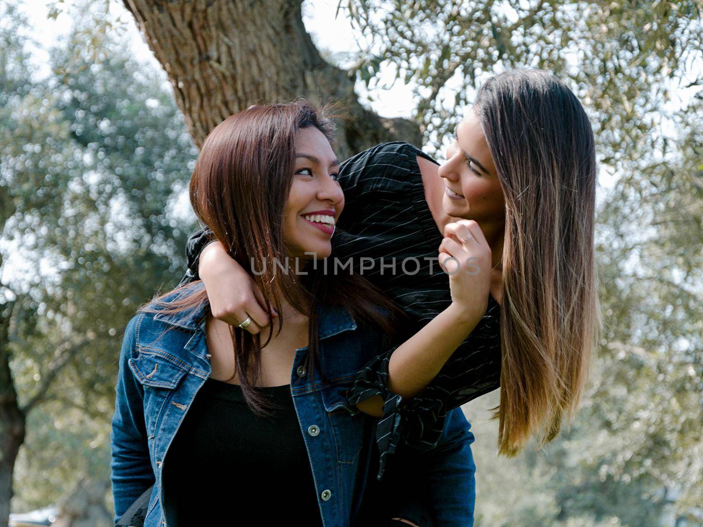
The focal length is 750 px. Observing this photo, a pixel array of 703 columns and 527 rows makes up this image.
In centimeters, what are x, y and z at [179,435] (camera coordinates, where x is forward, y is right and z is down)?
(224, -51, 51)

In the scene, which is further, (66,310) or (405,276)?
(66,310)

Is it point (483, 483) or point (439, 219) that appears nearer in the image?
point (439, 219)

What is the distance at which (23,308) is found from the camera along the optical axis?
9.61 m

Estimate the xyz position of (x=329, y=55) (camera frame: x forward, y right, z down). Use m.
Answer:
(7.86, -0.23, -2.18)

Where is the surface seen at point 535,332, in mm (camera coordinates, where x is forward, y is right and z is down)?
(2084, 513, 192)

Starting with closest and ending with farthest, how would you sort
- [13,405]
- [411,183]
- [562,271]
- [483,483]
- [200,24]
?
[562,271] < [411,183] < [200,24] < [13,405] < [483,483]

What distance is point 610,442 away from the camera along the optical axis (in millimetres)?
11305

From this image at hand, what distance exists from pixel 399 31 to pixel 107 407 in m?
9.07

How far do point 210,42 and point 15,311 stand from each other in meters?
7.12

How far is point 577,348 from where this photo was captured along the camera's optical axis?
2.19 metres

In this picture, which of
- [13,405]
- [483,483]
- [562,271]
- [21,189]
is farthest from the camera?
[483,483]

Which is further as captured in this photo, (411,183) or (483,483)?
(483,483)

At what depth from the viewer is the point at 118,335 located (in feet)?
32.9

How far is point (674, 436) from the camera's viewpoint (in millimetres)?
7840

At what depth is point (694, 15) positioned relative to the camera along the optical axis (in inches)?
154

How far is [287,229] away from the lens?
228 centimetres

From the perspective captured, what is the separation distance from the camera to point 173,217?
1024 centimetres

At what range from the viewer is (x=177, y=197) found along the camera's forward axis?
1031 centimetres

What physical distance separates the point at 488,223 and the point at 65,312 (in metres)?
8.69

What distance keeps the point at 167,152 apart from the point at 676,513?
25.7 ft

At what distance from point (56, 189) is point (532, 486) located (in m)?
18.4

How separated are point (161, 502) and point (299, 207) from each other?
3.14ft
